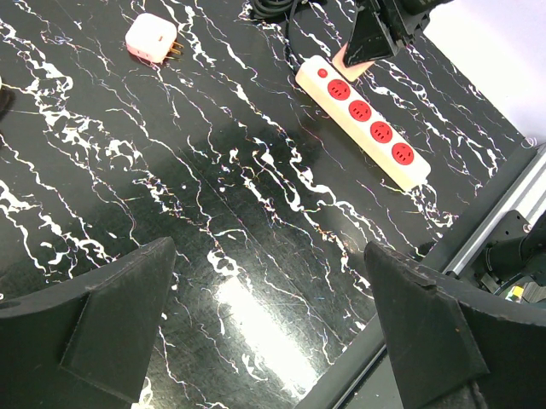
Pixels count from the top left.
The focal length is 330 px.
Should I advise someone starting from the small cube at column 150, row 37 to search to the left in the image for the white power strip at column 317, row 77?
no
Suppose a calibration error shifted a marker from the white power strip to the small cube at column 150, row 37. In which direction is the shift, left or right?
left
